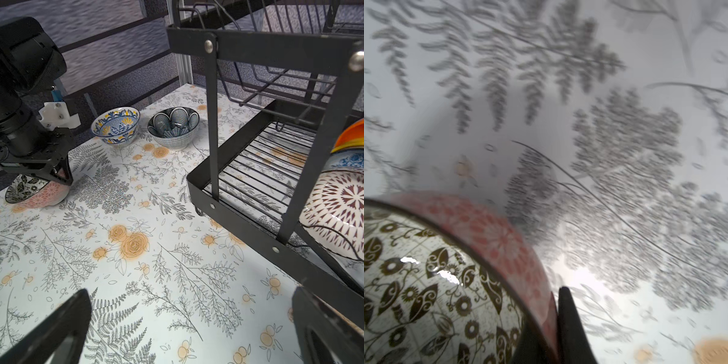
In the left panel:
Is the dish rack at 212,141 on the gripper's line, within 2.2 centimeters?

no

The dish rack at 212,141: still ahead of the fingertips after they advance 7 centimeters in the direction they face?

yes

